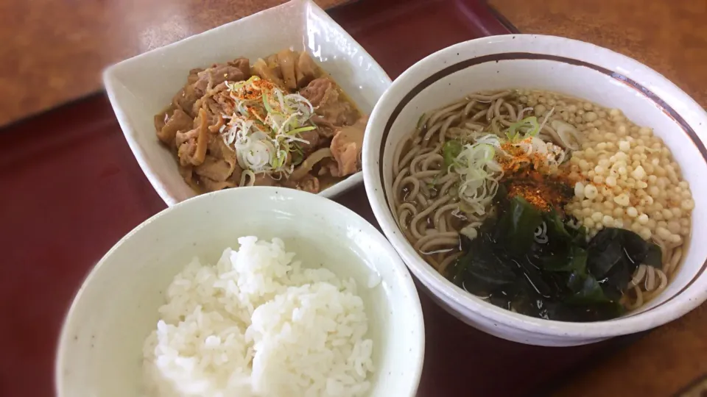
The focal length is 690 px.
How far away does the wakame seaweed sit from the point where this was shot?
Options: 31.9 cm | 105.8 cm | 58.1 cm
31.9 cm
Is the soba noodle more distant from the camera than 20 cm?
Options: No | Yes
Yes
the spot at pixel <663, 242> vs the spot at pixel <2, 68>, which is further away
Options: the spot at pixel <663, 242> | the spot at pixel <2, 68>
the spot at pixel <2, 68>
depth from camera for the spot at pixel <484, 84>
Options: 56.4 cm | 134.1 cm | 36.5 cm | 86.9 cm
36.5 cm
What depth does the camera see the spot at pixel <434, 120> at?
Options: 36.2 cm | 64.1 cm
36.2 cm
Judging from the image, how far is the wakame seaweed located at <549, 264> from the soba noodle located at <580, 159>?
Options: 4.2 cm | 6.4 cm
6.4 cm
